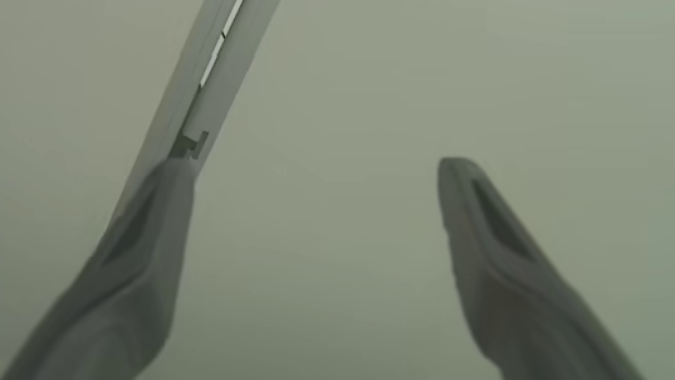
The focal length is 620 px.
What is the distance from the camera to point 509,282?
0.078 meters

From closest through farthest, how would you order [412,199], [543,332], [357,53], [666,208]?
[543,332], [357,53], [412,199], [666,208]

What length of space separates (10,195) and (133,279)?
0.654m

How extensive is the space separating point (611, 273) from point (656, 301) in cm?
11.9

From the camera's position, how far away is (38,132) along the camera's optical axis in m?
0.636

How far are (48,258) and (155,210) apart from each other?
670 mm

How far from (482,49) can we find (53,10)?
49.6 centimetres

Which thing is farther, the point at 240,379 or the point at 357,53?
the point at 240,379

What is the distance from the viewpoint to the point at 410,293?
871mm

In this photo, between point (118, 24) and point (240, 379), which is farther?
point (240, 379)

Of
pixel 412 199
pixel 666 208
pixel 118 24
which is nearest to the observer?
pixel 118 24

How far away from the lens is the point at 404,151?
0.786 meters

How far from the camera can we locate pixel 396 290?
86.0 cm

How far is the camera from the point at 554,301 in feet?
0.245

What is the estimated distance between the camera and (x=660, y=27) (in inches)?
32.59

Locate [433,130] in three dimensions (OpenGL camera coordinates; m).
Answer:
(0.122, 0.077, -0.787)

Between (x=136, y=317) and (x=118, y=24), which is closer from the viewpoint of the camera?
(x=136, y=317)

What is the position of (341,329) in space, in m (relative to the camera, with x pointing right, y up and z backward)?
(0.005, -0.187, -0.857)

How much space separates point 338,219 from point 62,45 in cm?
38.3

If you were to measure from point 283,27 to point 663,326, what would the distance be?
807 mm

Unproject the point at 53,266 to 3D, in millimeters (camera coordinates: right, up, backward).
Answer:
(-319, -85, -695)

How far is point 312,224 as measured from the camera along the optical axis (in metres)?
0.786

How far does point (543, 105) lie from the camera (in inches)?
32.31
